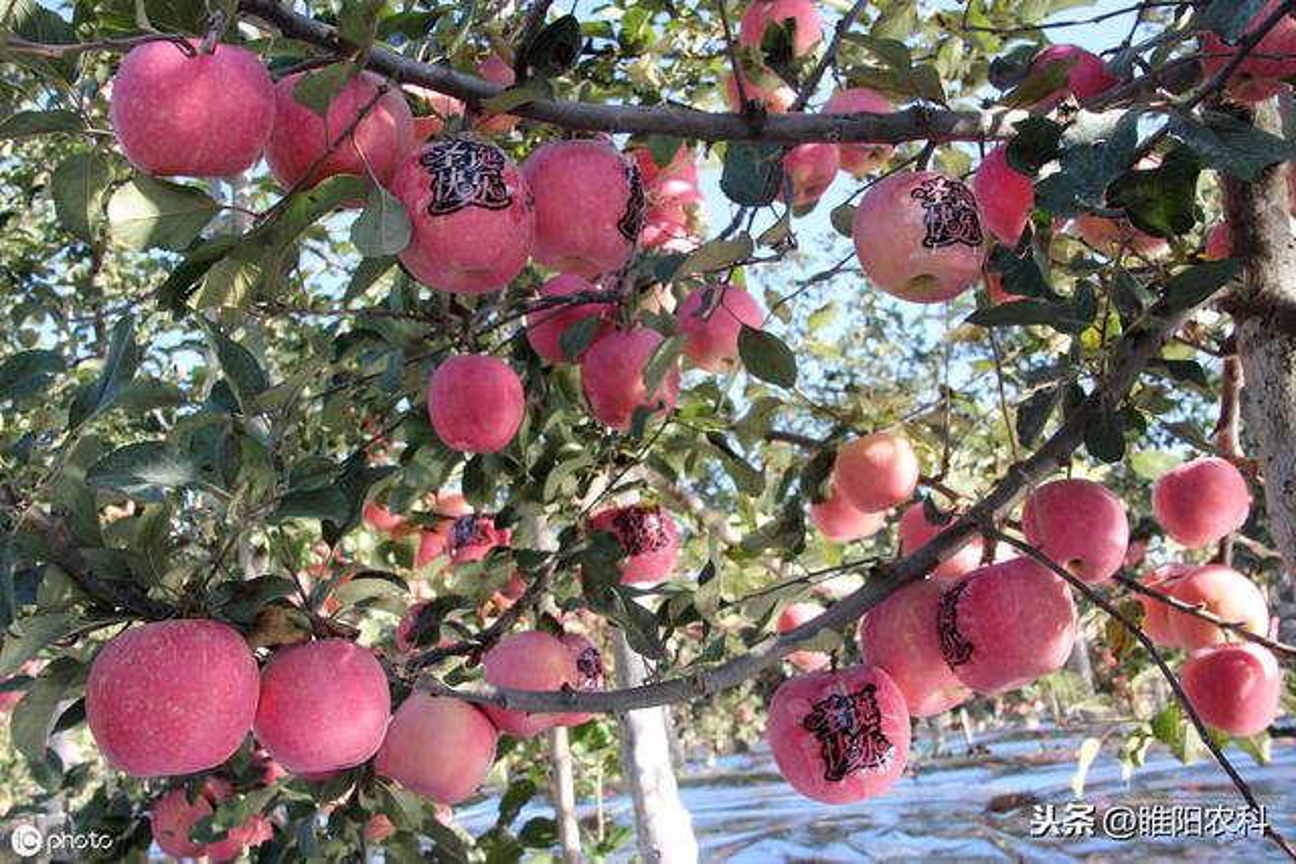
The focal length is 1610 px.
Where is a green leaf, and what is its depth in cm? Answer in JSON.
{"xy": [144, 468], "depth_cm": 82.1}
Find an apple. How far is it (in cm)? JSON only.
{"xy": [171, 697], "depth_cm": 81.4}
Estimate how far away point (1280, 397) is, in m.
0.970
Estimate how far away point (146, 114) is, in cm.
79.2
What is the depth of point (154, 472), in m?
0.821
